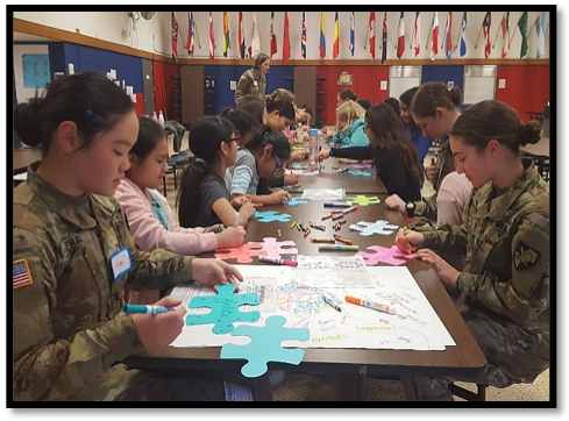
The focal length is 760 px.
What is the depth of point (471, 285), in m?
2.308
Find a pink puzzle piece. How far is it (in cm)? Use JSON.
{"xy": [384, 256], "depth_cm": 253.5}
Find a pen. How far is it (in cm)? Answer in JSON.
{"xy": [146, 308], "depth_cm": 176.3}
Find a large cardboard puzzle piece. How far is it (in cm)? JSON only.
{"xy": [265, 345], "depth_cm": 189.2}
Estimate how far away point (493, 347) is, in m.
2.279
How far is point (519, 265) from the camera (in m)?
2.160
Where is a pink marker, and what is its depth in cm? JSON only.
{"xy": [278, 261], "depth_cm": 244.8}
